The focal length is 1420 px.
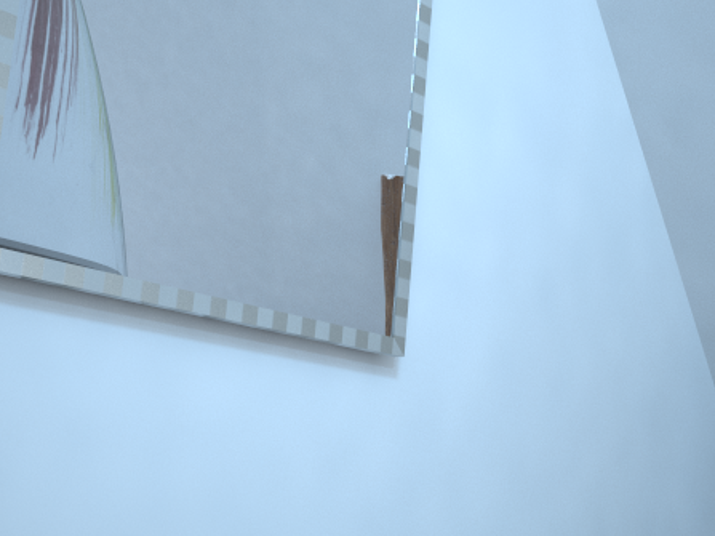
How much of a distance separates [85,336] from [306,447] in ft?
1.71

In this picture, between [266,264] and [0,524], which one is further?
[266,264]

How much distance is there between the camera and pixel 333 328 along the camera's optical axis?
98.9 inches

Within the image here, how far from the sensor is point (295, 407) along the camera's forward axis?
2.48m

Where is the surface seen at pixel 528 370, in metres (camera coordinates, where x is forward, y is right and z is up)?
(3.06, 0.37, -0.22)

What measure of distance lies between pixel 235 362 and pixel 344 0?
2.28ft

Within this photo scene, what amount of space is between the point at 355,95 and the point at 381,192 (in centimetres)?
19

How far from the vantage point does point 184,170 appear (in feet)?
7.41

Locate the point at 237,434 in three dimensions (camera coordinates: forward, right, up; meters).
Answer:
(2.37, -0.20, -0.27)

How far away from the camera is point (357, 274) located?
8.44 feet

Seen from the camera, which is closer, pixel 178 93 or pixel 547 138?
pixel 178 93

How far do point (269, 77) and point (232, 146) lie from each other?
153 millimetres

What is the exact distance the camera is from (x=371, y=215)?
2613mm

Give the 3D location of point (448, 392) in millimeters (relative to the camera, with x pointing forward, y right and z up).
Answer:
(2829, 183, -249)

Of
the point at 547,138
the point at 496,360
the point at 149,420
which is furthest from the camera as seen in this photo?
the point at 547,138

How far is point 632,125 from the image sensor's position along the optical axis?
11.4ft

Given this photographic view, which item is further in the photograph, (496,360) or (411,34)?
(496,360)

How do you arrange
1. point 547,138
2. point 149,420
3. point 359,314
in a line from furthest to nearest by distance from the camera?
point 547,138 > point 359,314 > point 149,420

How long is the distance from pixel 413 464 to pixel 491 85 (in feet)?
2.71

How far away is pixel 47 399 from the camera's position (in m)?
2.08

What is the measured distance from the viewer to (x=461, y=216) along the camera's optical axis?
2886mm

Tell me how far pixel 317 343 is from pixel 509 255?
0.64m

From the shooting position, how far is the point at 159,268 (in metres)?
2.21
